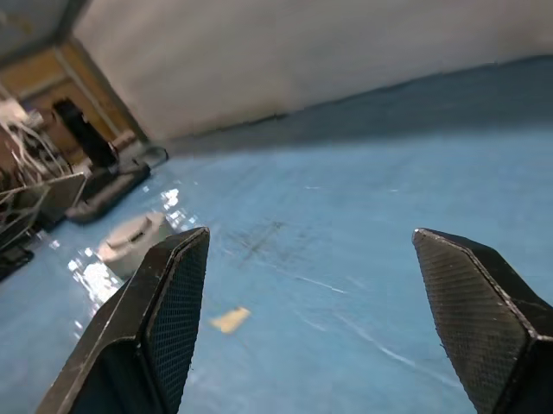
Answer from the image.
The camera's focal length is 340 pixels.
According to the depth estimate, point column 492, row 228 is 231 millimeters from the camera.
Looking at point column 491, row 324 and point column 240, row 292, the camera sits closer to point column 491, row 324.
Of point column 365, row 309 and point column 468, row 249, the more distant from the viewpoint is point column 365, row 309.
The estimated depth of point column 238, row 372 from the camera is 222 millimeters.
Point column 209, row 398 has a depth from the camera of 215 millimeters.
